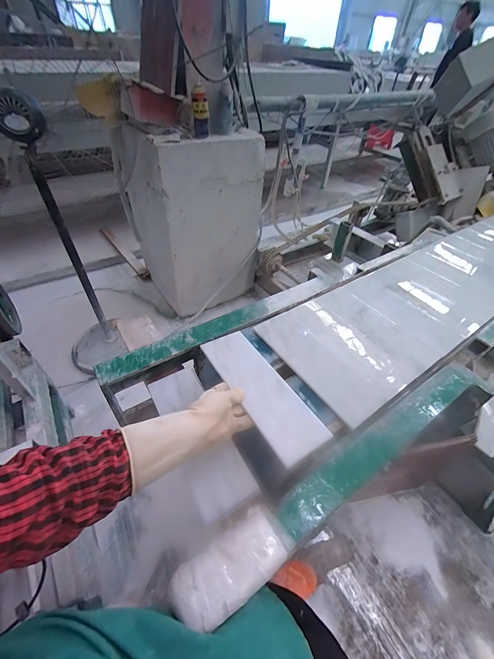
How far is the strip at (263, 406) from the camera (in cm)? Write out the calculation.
Endpoints: (223, 336), (309, 455)
Real size ≈ 28.9 cm
Apparent size = √((309 - 223)² + (455 - 336)²) = 147 px
Focal length ≈ 280 px
Depth = focal length · real size / apparent size = 280 · 28.9 / 147 = 55.0 cm
